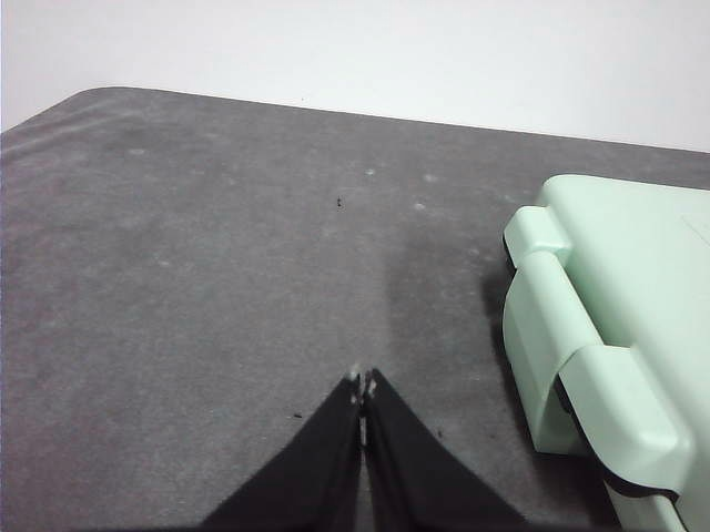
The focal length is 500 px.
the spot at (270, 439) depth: 0.242 m
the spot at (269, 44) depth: 0.631 m
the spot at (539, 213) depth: 0.301 m
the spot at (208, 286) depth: 0.334 m
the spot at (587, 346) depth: 0.207 m
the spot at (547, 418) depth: 0.239 m
